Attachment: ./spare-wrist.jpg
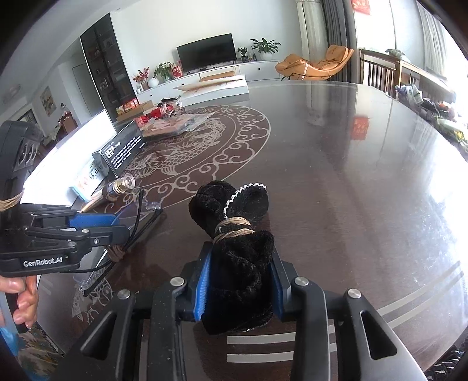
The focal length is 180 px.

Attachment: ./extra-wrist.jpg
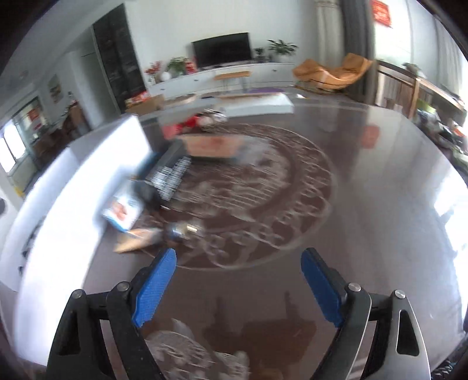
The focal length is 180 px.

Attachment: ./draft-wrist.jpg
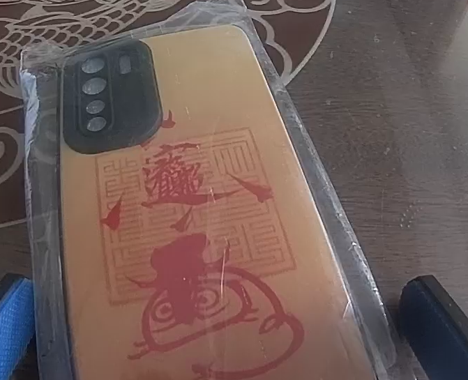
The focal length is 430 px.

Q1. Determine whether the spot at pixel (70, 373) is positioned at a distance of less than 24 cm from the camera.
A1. Yep.

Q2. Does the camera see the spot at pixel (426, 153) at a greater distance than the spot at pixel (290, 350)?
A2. Yep.

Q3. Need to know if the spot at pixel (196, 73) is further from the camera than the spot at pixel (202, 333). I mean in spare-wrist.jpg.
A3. Yep.

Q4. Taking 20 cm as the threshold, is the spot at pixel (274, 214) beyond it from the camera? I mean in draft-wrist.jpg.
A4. Nope.

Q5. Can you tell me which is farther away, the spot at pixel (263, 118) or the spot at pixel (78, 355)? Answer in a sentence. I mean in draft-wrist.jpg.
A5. Of the spot at pixel (263, 118) and the spot at pixel (78, 355), the one farther from the camera is the spot at pixel (263, 118).

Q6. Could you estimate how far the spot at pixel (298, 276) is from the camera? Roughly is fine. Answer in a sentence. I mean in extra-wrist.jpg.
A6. The camera sees the spot at pixel (298, 276) at a depth of 16 cm.

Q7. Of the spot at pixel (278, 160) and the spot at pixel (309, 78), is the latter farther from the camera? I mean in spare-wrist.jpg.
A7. Yep.

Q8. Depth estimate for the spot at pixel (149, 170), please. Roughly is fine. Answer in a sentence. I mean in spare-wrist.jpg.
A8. Looking through the camera, the spot at pixel (149, 170) is about 25 cm away.

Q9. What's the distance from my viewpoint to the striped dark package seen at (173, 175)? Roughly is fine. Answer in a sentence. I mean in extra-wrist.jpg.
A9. The striped dark package seen at (173, 175) appears at a camera distance of 26 cm.

